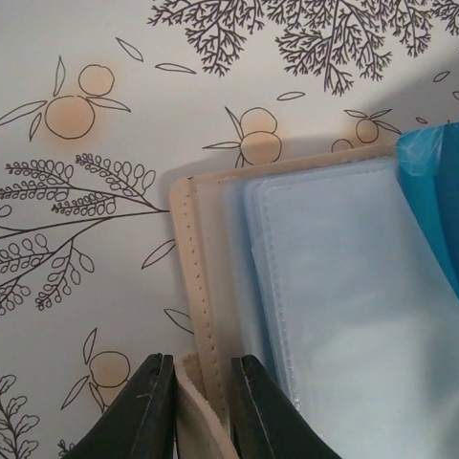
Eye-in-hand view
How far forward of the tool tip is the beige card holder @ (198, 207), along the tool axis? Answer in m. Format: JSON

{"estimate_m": 0.021}

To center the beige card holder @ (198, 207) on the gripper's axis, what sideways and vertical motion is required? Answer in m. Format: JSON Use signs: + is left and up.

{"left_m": 0.002, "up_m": 0.033}

